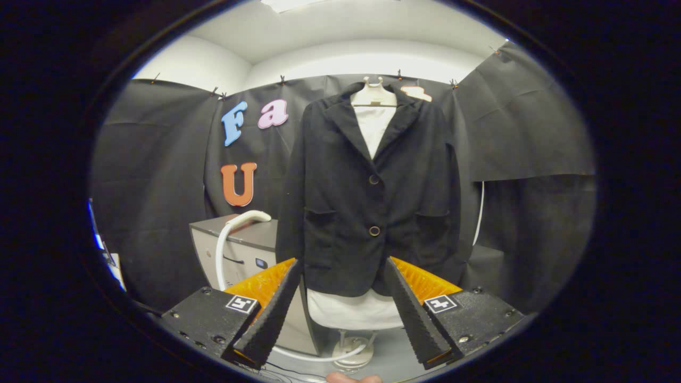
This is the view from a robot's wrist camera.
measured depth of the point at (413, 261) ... 34.5 centimeters
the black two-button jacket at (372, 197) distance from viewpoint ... 37.0 centimeters
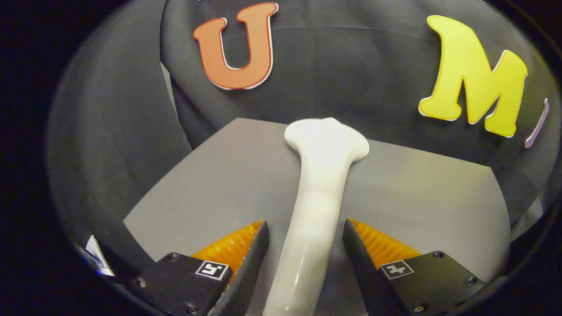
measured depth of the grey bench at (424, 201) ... 12.6 centimeters
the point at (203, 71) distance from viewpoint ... 45.3 centimeters
